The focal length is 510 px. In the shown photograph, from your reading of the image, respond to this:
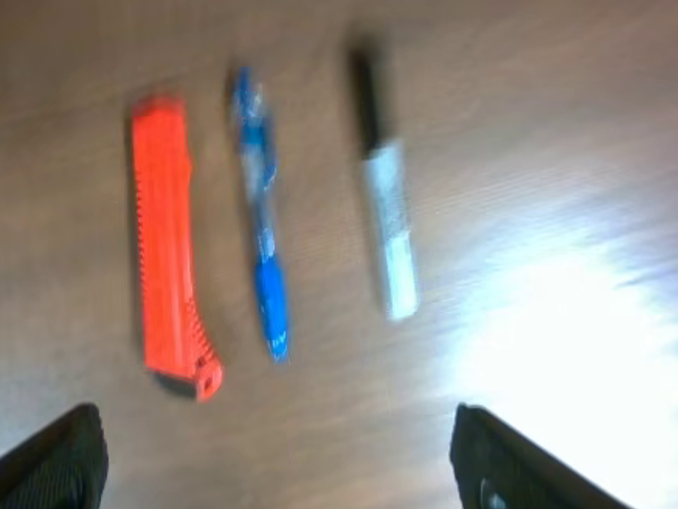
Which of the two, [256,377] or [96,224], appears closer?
[96,224]

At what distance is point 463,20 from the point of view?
0.780 ft

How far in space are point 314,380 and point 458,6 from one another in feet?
0.651

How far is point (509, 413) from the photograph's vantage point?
0.294 metres

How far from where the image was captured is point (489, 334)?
0.280m

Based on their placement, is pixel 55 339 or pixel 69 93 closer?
pixel 69 93

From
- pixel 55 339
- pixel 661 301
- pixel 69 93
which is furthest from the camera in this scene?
pixel 661 301

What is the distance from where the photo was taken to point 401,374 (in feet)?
0.917

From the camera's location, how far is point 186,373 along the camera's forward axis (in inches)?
9.72

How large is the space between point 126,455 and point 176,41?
0.221 m

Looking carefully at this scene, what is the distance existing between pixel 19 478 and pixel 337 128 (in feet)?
0.675

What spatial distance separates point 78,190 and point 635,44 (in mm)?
275

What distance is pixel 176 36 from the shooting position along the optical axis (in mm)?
222

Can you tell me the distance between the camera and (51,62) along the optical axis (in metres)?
0.217

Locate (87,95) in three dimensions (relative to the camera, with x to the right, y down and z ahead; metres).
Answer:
(-0.118, -0.075, 0.222)

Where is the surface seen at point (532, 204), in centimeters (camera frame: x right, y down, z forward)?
(9.6, -2.6, 26.5)

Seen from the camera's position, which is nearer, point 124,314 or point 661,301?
point 124,314

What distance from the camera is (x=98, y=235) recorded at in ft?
0.783

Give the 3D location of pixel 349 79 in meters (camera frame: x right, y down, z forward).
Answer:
(0.004, -0.082, 0.237)

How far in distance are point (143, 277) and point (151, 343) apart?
34 millimetres

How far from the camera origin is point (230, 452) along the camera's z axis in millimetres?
278

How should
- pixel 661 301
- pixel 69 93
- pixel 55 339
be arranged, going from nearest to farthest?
pixel 69 93 < pixel 55 339 < pixel 661 301

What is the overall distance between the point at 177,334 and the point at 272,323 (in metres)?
0.047
